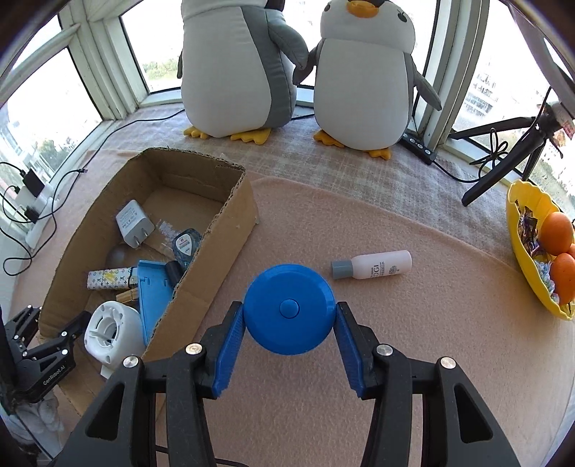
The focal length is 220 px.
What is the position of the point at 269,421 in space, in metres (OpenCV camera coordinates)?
(-0.015, 0.138, 0.139)

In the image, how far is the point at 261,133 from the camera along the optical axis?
27.9 centimetres

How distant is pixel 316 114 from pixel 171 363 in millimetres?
289

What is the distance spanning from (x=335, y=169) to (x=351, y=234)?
0.299 ft

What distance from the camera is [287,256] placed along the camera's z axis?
0.201 m

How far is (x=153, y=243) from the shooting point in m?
0.209

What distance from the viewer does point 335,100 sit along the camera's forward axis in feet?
0.682

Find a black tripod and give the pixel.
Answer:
[503, 172]

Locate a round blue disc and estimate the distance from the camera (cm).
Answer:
(288, 287), 11.2 cm

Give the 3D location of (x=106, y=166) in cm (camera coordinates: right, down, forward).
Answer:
(-35.9, -16.4, 30.5)

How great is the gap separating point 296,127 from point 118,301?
323 millimetres

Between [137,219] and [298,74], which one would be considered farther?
[298,74]

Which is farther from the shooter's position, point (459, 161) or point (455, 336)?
point (459, 161)

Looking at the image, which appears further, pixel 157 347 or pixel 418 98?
pixel 418 98

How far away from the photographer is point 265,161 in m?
0.262

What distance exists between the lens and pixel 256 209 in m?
0.203

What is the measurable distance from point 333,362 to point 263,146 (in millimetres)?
269

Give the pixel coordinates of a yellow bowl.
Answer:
(521, 201)

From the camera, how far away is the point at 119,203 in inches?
8.06

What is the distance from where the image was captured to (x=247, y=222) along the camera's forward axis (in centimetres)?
19.2

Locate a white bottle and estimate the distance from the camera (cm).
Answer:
(374, 266), 17.3 cm
